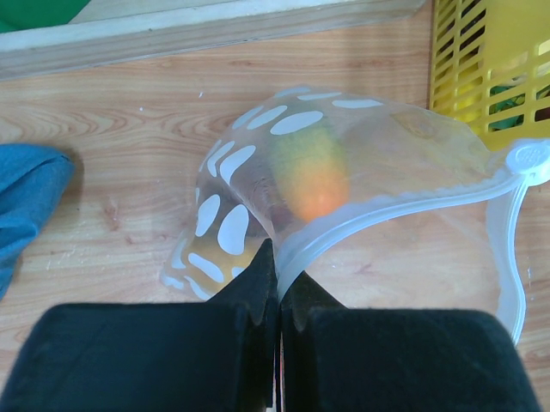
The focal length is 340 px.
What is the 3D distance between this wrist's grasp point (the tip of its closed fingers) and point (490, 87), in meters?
0.24

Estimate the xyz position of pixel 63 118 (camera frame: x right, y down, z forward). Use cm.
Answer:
(-22.4, -9.3, 34.2)

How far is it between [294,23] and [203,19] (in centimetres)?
9.7

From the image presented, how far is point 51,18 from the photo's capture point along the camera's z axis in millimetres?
327

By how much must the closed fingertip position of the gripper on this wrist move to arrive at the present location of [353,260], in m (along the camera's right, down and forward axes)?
(0.084, 0.040, 0.234)

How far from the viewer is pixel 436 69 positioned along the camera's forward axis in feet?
1.23

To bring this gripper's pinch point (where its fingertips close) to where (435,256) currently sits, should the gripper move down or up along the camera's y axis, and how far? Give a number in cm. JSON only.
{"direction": "down", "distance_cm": 3.8}

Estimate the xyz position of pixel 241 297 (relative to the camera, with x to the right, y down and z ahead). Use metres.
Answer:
(-0.010, 0.023, 0.086)

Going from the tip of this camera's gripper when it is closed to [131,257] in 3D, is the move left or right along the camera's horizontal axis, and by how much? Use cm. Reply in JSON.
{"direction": "left", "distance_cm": 15.6}

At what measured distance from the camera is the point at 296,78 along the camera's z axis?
375mm

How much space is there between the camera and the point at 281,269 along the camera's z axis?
0.351ft

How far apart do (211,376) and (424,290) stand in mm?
413

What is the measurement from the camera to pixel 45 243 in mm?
340

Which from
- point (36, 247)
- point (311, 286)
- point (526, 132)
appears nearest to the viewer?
point (311, 286)

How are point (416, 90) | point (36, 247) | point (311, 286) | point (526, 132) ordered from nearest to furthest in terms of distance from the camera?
point (311, 286) → point (526, 132) → point (36, 247) → point (416, 90)

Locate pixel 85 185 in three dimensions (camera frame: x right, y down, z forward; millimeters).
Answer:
(-202, -24, 345)

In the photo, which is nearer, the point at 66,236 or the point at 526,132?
the point at 526,132

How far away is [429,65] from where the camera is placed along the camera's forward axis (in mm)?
397

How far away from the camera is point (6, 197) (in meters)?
0.30

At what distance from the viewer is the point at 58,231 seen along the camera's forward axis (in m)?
0.34

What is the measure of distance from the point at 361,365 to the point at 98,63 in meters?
0.40

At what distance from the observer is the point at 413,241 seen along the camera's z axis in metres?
0.39

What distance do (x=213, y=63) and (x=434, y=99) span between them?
0.25 m

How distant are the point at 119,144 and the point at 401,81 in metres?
0.32

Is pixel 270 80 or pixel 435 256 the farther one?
pixel 435 256

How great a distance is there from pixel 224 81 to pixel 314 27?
11.6 centimetres

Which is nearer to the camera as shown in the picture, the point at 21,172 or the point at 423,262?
the point at 21,172
